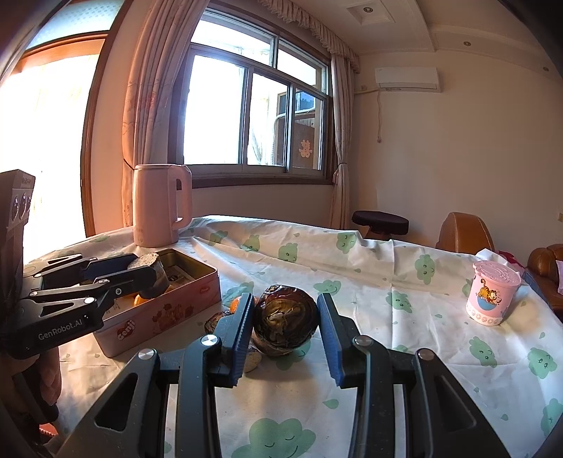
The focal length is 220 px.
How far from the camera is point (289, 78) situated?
63.25 inches

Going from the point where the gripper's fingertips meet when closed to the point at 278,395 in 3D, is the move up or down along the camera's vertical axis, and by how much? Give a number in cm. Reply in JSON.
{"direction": "down", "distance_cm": 10.2}

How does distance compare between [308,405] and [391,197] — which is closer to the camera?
[308,405]

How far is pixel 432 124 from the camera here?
1.68m

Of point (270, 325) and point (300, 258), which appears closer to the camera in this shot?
point (270, 325)

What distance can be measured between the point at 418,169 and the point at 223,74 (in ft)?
6.98

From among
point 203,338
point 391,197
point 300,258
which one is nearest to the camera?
point 203,338

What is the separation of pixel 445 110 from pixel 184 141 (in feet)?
8.38

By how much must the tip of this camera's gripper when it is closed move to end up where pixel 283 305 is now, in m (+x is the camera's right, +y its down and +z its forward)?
(-0.002, -0.004, -0.021)

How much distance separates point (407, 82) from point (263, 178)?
2.03 meters

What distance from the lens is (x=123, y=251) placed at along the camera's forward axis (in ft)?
1.47

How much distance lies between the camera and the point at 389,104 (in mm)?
1958

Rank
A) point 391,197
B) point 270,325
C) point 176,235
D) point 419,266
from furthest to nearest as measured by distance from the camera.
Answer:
point 391,197 → point 176,235 → point 419,266 → point 270,325

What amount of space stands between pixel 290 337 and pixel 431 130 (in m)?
2.62

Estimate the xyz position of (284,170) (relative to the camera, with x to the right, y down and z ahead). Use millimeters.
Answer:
(3, -677, 1946)

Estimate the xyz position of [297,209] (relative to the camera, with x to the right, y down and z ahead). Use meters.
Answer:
(0.131, -0.317, 2.065)

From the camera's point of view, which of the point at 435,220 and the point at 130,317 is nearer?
the point at 130,317

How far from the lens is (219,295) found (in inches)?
11.96

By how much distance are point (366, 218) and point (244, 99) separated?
1533mm

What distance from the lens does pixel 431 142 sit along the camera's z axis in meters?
1.76

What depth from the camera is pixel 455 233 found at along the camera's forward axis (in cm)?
99.7

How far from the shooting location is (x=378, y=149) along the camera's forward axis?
222.8cm

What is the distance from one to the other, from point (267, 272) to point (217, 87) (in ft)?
5.06

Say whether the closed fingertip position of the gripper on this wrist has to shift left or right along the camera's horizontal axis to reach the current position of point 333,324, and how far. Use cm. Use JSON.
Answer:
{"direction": "right", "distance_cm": 2.1}

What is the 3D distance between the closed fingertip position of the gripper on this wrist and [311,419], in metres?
0.11

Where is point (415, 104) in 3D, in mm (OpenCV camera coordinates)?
(1494, -1578, 1744)

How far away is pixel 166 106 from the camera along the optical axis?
90.9 cm
